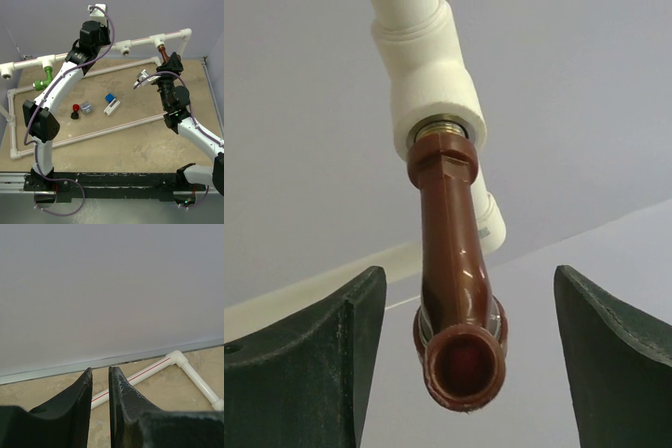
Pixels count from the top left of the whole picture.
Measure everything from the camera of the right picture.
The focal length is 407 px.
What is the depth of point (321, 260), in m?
0.593
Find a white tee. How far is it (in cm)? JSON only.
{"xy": [435, 84], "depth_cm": 15.1}
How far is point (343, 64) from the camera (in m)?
0.439
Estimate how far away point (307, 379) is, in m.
0.080
